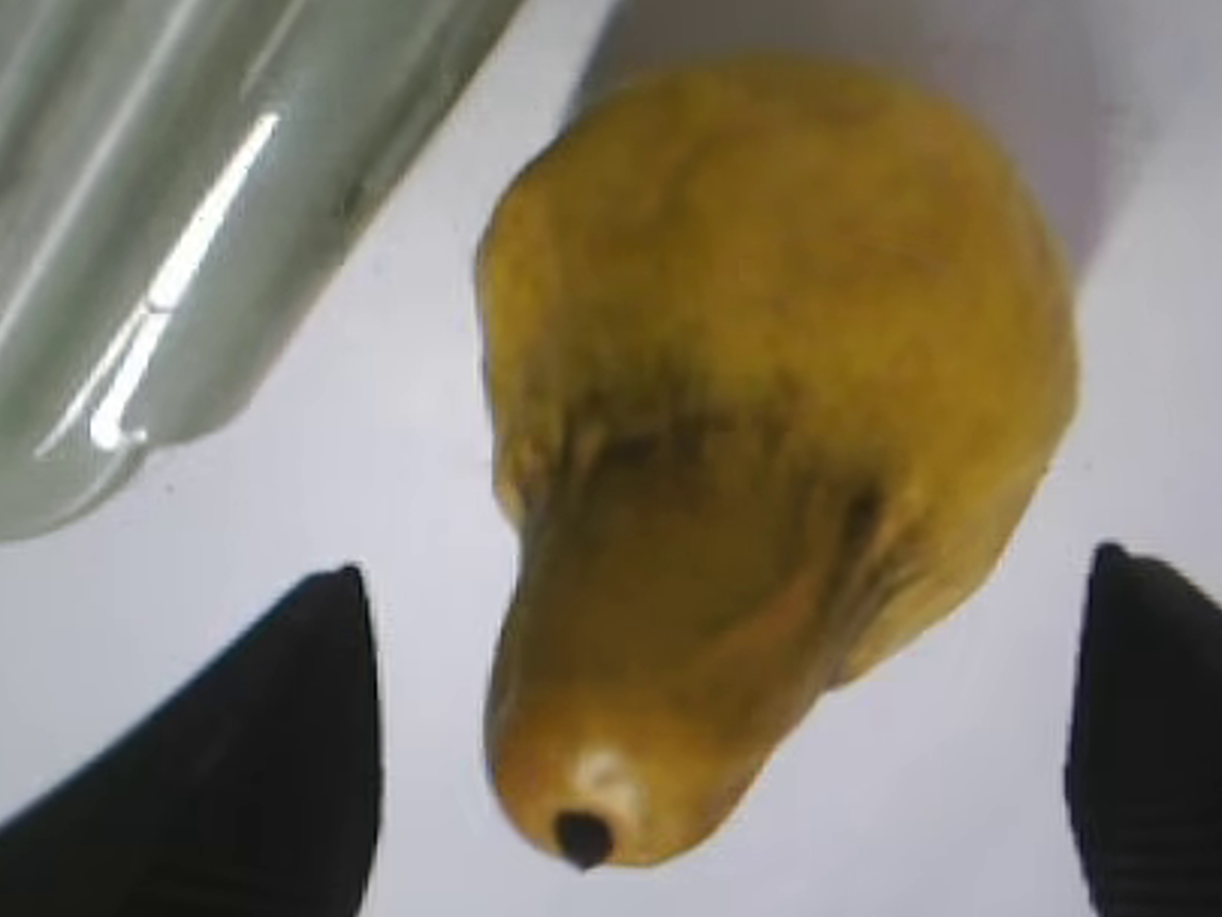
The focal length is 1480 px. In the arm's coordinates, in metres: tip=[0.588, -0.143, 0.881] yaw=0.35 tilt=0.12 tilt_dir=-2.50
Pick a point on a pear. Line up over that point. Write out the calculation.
Pear: pixel (792, 351)
Going straight down, the gripper lands at: (724, 657)
Gap right in the image ≈ 0.004 m
Gap up in the image ≈ 0.017 m
Image right, in the arm's axes = (cos(yaw), sin(yaw)) = (cos(0.35), sin(0.35)) = (0.939, 0.343)
Image up, in the arm's axes = (-sin(yaw), cos(yaw)) = (-0.343, 0.939)
Move = gap right * image right + gap up * image up = 0.004 * (0.939, 0.343) + 0.017 * (-0.343, 0.939) = (-0.002, 0.017) m
Target = tip + move = (0.588, -0.143) + (-0.002, 0.017) = (0.586, -0.126) m
Distance to move = sqrt((-0.002)^2 + 0.017^2) = 0.017 m
Lined up before moving (within 0.02 m)? 0.017 < 0.02, so yes
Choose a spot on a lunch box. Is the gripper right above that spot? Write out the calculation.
Lunch box: pixel (98, 76)
Going straight down, the gripper lands at: (724, 657)
Gap right in the image ≈ -0.059 m
Gap up in the image ≈ 0.039 m
Image right, in the arm's axes = (cos(yaw), sin(yaw)) = (cos(0.35), sin(0.35)) = (0.939, 0.343)
Image up, in the arm's axes = (-sin(yaw), cos(yaw)) = (-0.343, 0.939)
Move = gap right * image right + gap up * image up = -0.059 * (0.939, 0.343) + 0.039 * (-0.343, 0.939) = (-0.069, 0.016) m
Target = tip + move = (0.588, -0.143) + (-0.069, 0.016) = (0.519, -0.127) m
Distance to move = sqrt((-0.069)^2 + 0.016^2) = 0.071 m
Lined up (within 0.02 m)? 0.071 >= 0.02, so no
